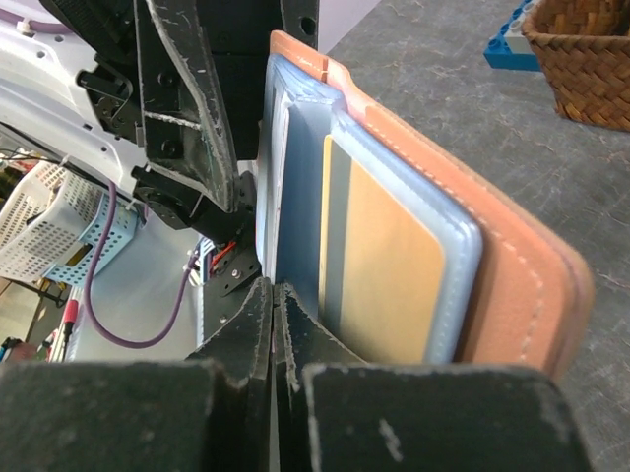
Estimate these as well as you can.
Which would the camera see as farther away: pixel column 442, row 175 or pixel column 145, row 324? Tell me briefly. Pixel column 145, row 324, by depth.
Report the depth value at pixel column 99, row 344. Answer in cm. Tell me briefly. Looks like 66.3 cm.
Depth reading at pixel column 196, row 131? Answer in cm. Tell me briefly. Around 16.8 cm.
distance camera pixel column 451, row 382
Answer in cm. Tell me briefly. 3.4 cm from the camera.
